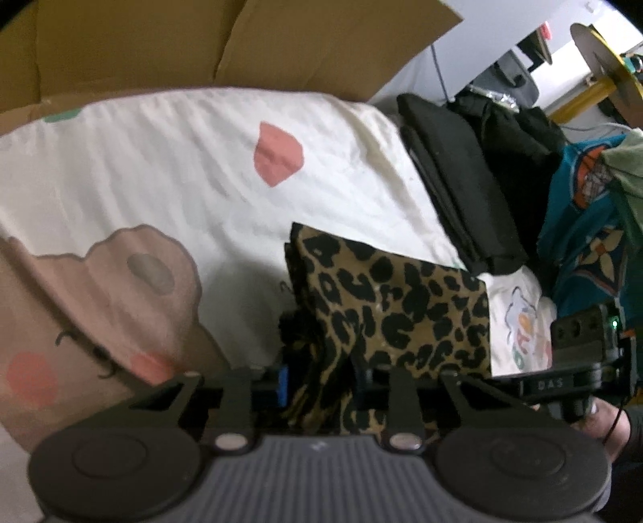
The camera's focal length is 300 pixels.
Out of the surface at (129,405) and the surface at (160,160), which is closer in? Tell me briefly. Going with the surface at (129,405).
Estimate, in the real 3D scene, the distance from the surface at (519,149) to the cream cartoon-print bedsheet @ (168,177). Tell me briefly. Somewhere around 64.4 cm.
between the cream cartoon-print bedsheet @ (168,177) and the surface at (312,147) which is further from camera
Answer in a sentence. It's the surface at (312,147).
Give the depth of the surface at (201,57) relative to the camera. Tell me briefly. Looks like 23.0 cm.
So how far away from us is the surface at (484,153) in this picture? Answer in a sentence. It's roughly 51.0 cm from the lens.
